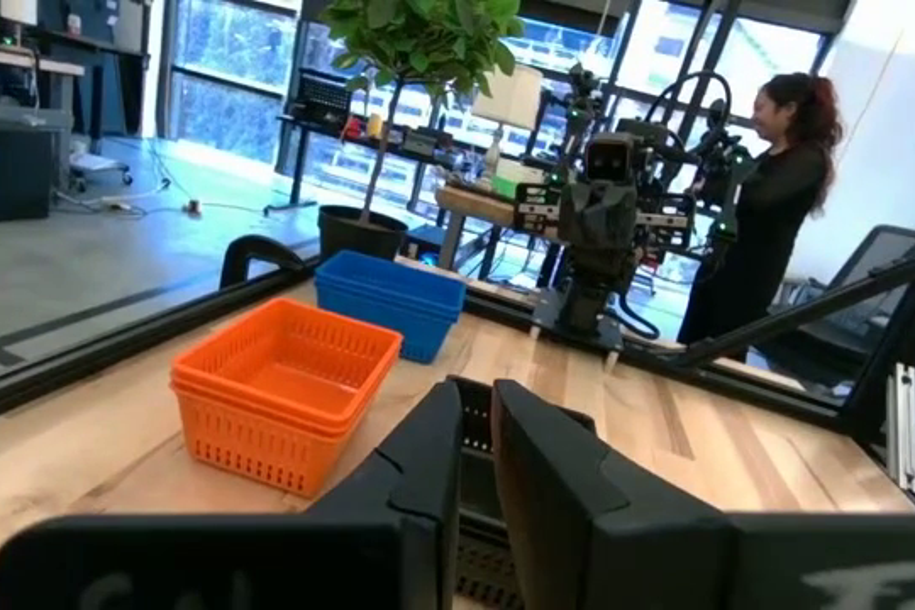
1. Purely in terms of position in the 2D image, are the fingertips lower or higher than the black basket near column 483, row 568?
In the 2D image, the fingertips appear higher than the black basket near column 483, row 568.
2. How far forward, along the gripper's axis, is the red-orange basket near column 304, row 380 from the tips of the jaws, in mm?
It's 312 mm.
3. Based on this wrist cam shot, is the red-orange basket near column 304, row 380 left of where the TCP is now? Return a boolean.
True
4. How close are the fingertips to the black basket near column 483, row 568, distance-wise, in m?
Something like 0.209 m.
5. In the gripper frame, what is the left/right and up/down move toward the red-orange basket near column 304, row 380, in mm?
Move the gripper 111 mm to the left and 155 mm down.
